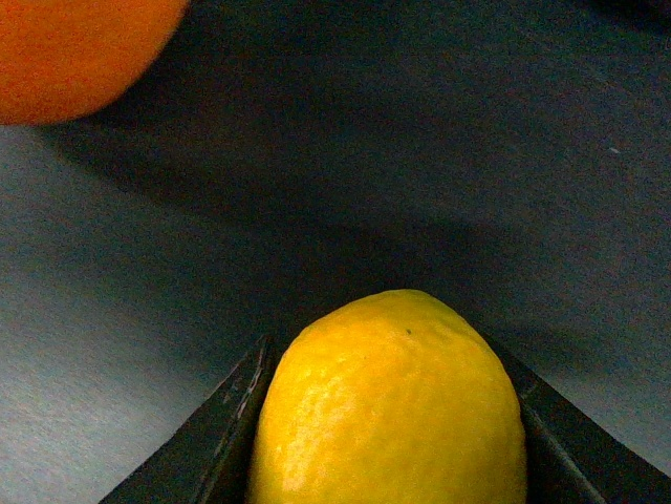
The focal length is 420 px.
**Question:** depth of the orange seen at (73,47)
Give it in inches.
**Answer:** 3.1 in

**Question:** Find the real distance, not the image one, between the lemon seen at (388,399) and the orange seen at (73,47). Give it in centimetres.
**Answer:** 8.7 cm

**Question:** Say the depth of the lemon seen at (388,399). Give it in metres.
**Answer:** 0.066 m

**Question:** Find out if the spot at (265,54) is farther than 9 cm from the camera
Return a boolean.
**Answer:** true

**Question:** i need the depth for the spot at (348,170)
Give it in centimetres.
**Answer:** 12.3 cm

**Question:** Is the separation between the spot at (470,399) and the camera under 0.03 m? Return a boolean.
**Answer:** false

